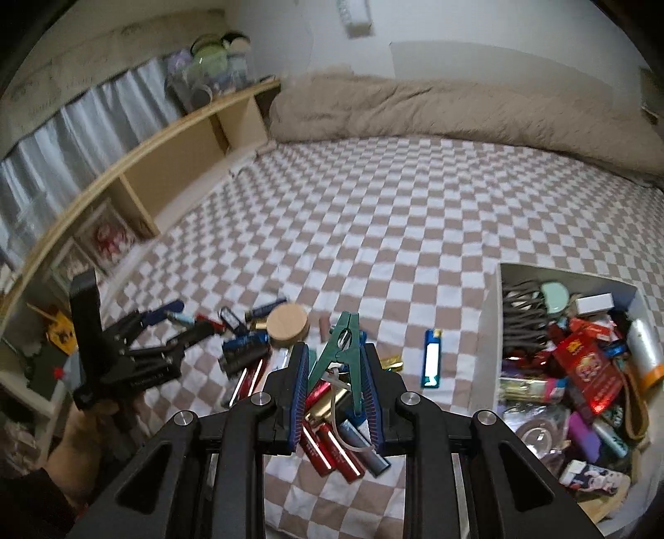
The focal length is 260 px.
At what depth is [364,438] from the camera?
25.8 centimetres

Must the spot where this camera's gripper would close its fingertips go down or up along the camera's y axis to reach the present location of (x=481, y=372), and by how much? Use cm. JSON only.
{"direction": "down", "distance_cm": 6.1}

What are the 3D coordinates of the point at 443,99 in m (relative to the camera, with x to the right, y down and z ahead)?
(0.420, -0.717, 0.727)

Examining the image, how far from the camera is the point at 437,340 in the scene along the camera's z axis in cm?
32.1

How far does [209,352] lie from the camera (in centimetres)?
39.2

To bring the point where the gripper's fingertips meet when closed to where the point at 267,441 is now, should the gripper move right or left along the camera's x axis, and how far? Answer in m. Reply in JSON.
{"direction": "left", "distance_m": 0.021}

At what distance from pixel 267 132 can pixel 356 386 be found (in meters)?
1.212

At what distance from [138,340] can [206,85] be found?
92.8 cm

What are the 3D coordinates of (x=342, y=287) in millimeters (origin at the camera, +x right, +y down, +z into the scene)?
(14, 3, 437)

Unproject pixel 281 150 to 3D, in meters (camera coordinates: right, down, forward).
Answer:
(-0.225, -0.571, 0.959)

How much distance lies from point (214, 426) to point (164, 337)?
467 mm

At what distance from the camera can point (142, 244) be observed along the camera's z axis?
0.659 m

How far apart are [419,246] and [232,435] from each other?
1.485ft

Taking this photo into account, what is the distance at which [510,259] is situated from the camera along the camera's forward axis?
0.384 metres

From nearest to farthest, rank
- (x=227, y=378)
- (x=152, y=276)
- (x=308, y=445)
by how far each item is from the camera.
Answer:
(x=308, y=445) < (x=227, y=378) < (x=152, y=276)

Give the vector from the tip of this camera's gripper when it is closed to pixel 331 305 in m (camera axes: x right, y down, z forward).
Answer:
(-0.006, -0.004, 0.286)

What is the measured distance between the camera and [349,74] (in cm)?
86.2

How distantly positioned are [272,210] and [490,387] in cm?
64.0

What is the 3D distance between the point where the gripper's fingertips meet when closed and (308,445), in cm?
20.7

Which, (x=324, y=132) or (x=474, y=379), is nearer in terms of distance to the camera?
(x=474, y=379)

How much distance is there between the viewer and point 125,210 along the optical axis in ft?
1.910

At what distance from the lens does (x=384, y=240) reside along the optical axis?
489 mm

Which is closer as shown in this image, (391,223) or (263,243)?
(391,223)

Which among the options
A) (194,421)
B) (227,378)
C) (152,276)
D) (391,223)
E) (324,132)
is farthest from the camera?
(324,132)

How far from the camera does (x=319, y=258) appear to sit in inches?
19.68

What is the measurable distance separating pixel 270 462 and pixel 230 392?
120mm

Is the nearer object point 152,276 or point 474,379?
point 474,379
